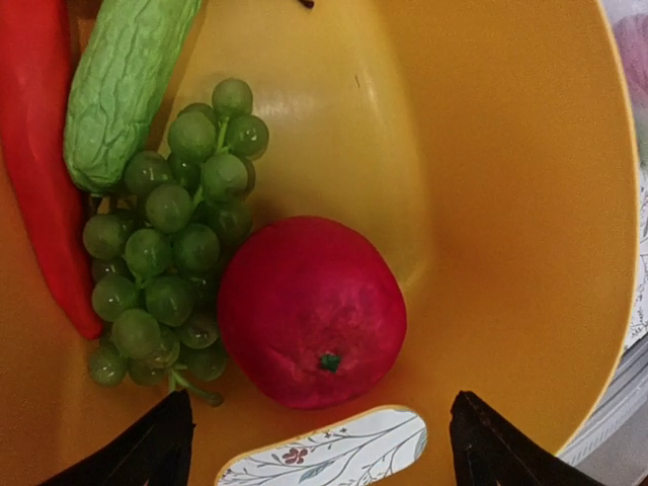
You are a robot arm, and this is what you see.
<question>Can I get the width of the red round fruit?
A) 6.1 cm B) 3.7 cm C) 1.3 cm D) 2.2 cm</question>
<answer>A</answer>
<question>How far is the slot handle seen at column 324, row 451 from the red round fruit seen at column 313, row 308?
A) 4.7 cm B) 2.7 cm C) 14.7 cm D) 8.3 cm</question>
<answer>C</answer>
<question>How far is the slot handle from me, looking through this camera?
A) 29.9 cm B) 19.3 cm C) 12.5 cm</question>
<answer>B</answer>
<question>How far does the green cucumber lie from the point of view of this shot?
A) 2.8 cm B) 10.3 cm C) 5.4 cm D) 19.7 cm</question>
<answer>B</answer>
